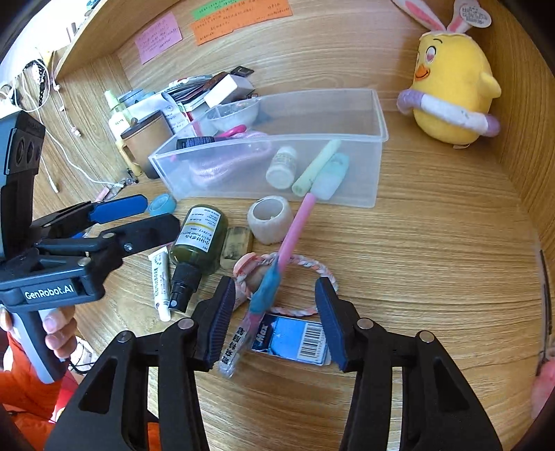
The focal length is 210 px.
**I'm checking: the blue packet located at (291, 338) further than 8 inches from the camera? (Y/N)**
N.

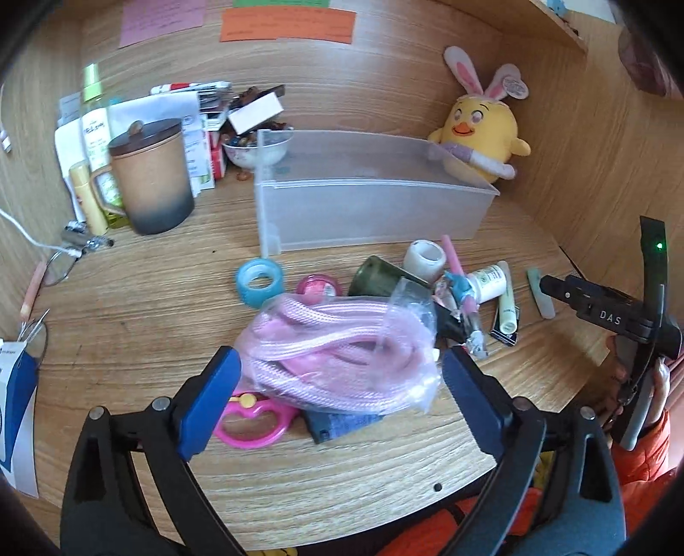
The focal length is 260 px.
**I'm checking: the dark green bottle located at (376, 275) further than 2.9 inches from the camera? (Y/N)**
Y.

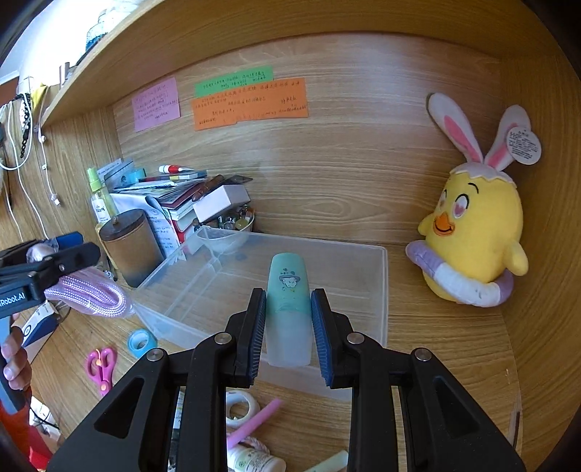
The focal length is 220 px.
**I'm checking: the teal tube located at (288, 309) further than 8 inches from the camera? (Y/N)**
N.

